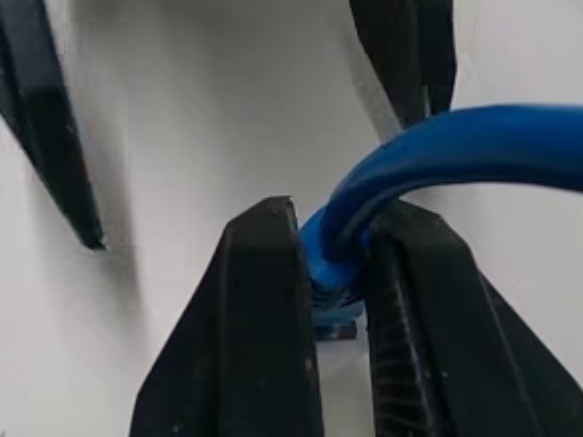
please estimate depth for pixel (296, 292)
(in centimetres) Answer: Roughly 7.4 centimetres.
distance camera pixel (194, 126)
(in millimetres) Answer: Roughly 174 millimetres.
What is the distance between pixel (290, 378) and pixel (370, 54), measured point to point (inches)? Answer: It comes to 4.2 inches.
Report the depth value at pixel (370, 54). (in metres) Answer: That's 0.162 metres.
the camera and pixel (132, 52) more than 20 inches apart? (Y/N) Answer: N
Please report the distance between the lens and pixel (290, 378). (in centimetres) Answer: Maybe 6.6 centimetres.
